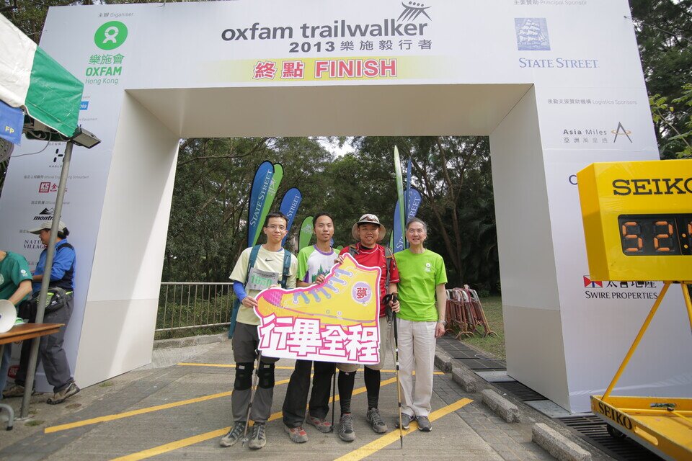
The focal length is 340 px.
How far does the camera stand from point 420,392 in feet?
10.5

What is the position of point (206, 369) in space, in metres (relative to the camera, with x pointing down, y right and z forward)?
(2.07, -2.08, 5.12)

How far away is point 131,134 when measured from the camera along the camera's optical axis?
183 inches

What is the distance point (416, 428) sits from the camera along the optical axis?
3164mm

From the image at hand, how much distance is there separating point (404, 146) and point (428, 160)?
5.66 feet

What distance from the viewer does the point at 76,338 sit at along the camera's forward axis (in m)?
3.90

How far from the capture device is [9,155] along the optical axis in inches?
152

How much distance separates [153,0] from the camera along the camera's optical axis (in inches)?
247

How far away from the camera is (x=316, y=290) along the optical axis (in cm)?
293

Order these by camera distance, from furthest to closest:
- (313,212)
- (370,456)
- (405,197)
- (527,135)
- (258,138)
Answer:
(313,212) → (258,138) → (405,197) → (527,135) → (370,456)

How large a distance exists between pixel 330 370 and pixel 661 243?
2.96 metres

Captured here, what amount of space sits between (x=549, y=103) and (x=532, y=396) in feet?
11.4

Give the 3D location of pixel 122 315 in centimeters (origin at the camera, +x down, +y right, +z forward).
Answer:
(114, -298, 458)

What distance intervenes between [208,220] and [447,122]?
9.31 meters

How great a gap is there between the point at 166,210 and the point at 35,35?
4481 millimetres

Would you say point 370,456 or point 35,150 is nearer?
point 370,456

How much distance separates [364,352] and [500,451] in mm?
1350

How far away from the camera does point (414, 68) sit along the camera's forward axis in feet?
14.2

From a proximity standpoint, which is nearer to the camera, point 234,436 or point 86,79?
point 234,436

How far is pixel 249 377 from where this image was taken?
291 cm

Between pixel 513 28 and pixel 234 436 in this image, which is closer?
pixel 234 436

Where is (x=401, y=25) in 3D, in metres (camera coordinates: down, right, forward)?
(-2.69, 0.72, 4.51)

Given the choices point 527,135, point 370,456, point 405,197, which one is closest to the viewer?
point 370,456
